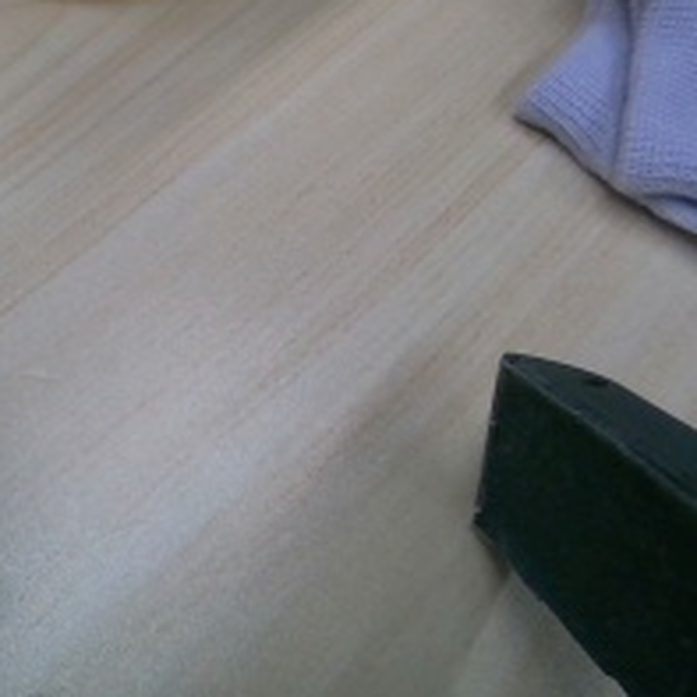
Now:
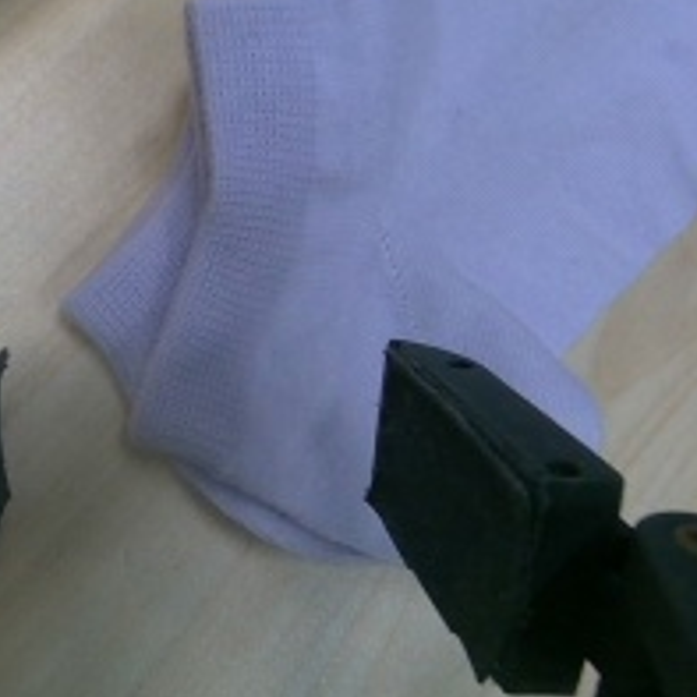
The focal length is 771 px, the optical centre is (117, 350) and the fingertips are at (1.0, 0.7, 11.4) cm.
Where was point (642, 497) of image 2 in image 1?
out of view
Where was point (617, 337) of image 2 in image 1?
out of view
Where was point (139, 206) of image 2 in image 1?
[565, 47]
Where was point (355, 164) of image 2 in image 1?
out of view
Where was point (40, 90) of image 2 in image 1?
out of view
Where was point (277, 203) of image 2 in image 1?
out of view
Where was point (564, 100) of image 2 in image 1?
out of view
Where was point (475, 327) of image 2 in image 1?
out of view
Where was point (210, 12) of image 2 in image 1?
out of view
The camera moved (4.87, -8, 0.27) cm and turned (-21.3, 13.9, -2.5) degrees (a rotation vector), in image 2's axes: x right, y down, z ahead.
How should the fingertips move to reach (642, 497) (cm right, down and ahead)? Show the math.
Match in image 1: out of view, so can't triangulate
Depth by eye ≈ 14.7 cm
Right of the camera = (x - centre x) × depth / focal length = (642 - 117) × 14.7 / 771 = 10.0 cm
Down from the camera = (y - centre y) × depth / focal length = (497 - 350) × 14.7 / 771 = 2.8 cm
Offset = (right, down, depth) - fingertips = (10.0, 2.8, 14.7) - (1.0, 0.7, 11.4) = (9.0, 2.1, 3.3) cm
Is that point where the fingertips would close? no
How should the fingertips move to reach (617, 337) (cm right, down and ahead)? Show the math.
Match in image 1: out of view, so can't triangulate
Depth by eye ≈ 15.1 cm
Right of the camera = (x - centre x) × depth / focal length = (617 - 117) × 15.1 / 771 = 9.8 cm
Down from the camera = (y - centre y) × depth / focal length = (337 - 350) × 15.1 / 771 = -0.3 cm
Offset = (right, down, depth) - fingertips = (9.8, -0.3, 15.1) - (1.0, 0.7, 11.4) = (8.8, -1.0, 3.7) cm
Is that point where the fingertips would close? no
